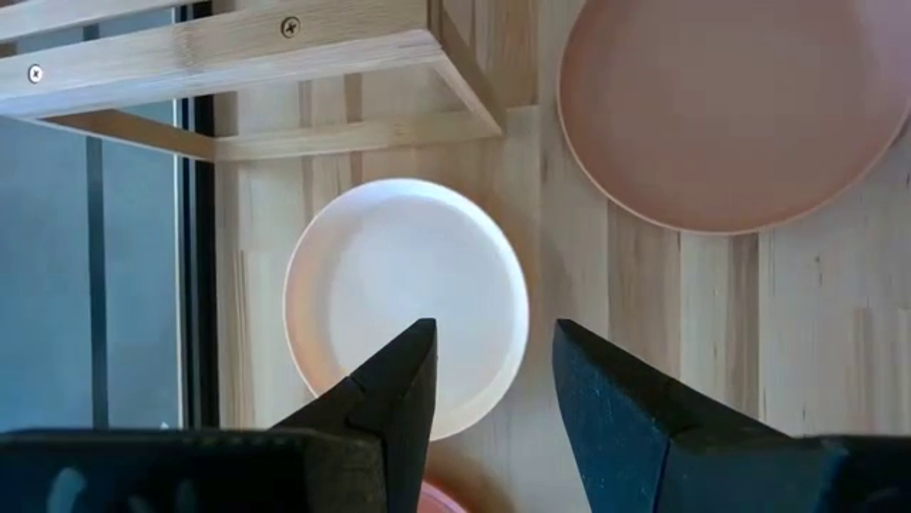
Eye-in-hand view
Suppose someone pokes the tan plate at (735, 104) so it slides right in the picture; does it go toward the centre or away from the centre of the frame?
away from the centre
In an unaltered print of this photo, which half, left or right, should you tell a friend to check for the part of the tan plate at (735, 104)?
right
